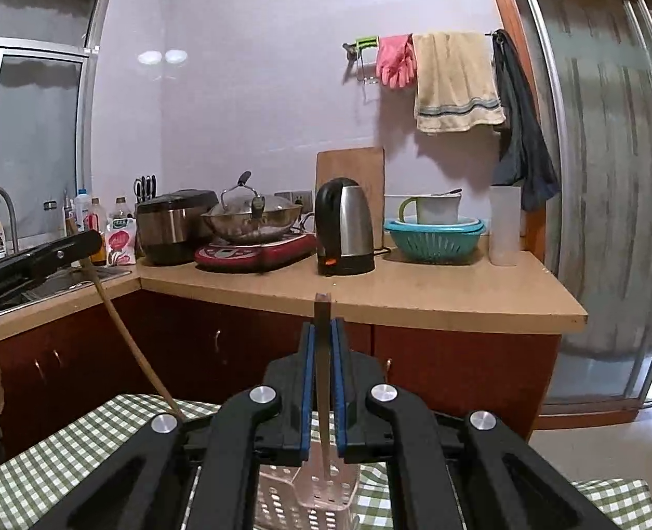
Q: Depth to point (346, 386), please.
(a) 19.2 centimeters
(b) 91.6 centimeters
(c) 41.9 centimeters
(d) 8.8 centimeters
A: d
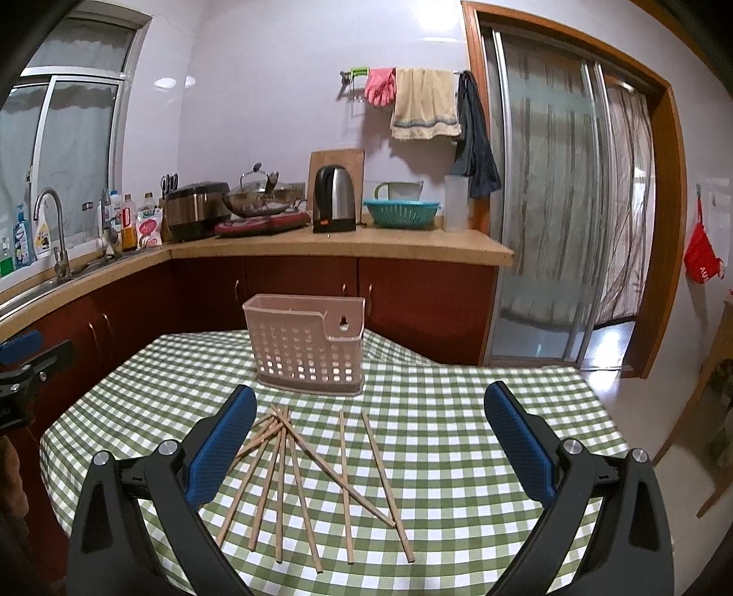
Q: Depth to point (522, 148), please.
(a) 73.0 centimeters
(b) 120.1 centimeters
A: b
